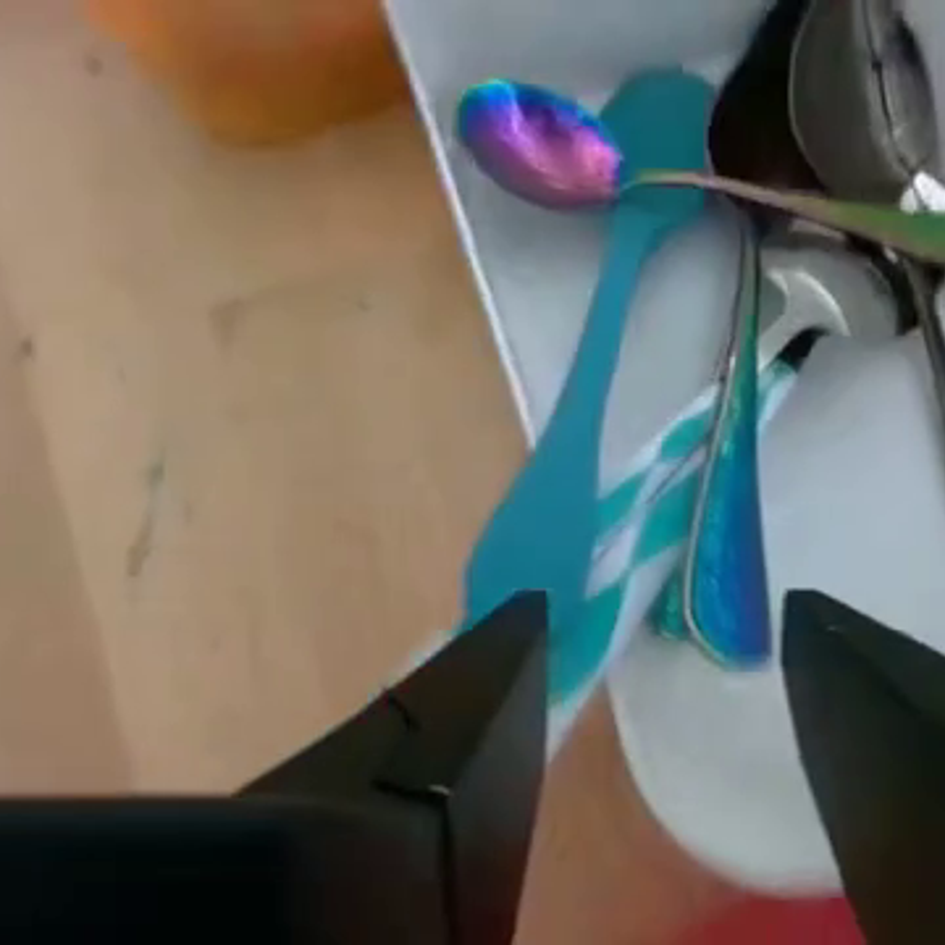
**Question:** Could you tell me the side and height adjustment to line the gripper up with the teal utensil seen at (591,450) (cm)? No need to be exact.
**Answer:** Jog 1 cm left and 1 cm up.

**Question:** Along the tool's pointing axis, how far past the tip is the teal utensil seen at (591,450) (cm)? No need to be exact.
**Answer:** Around 5 cm forward.

